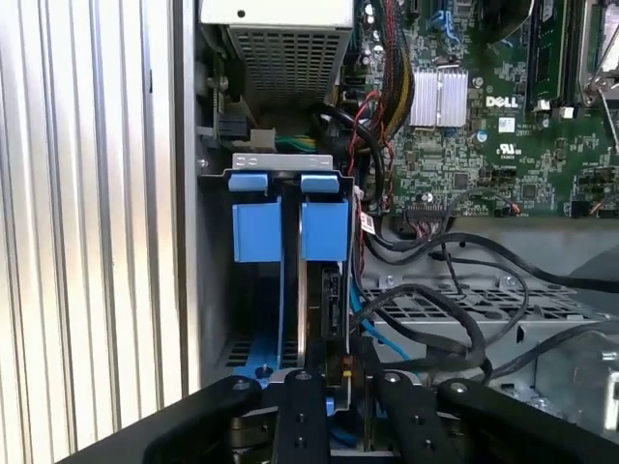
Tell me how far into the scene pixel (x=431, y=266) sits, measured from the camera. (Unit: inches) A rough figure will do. 13 in
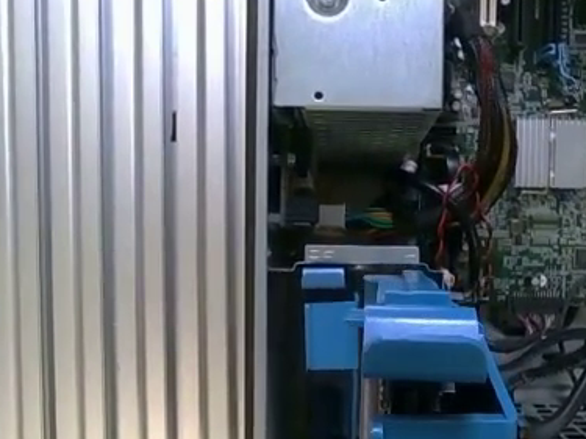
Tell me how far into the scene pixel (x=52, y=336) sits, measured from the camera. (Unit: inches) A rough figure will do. 16 in
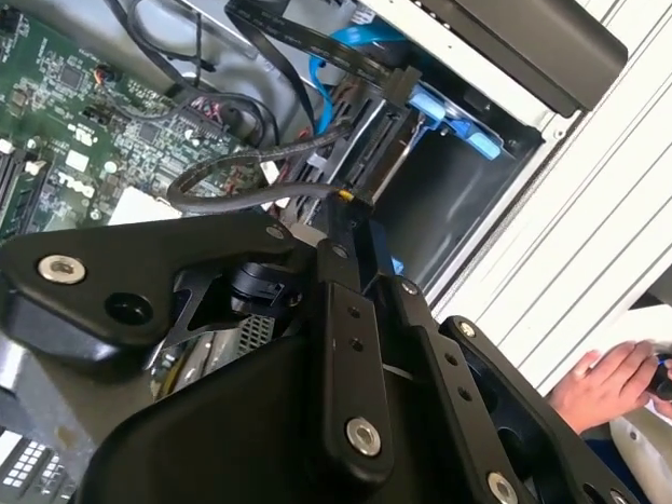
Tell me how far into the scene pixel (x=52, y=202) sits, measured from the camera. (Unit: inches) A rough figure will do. 13 in
